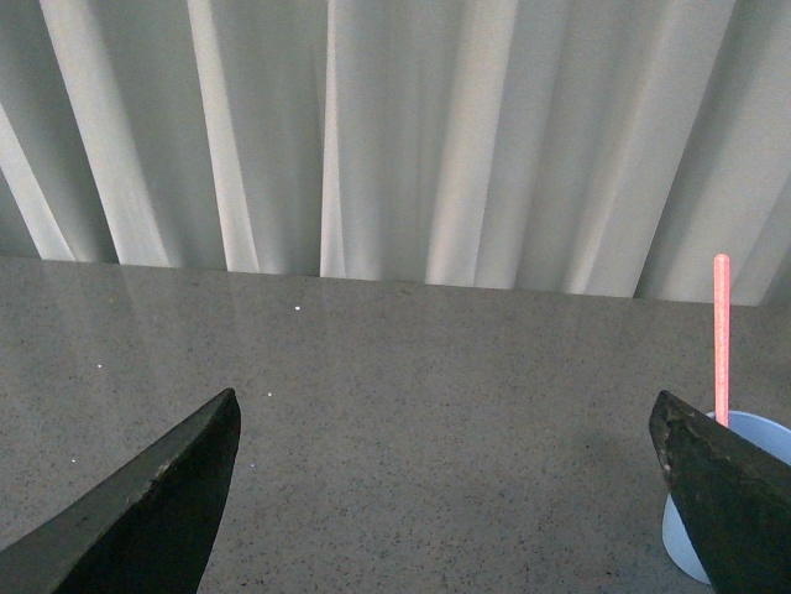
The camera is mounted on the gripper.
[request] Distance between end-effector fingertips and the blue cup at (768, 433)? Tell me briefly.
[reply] The blue cup at (768, 433) sits 34.4cm from the gripper's fingertips.
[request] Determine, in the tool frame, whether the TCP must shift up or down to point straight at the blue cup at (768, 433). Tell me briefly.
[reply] Shift down.
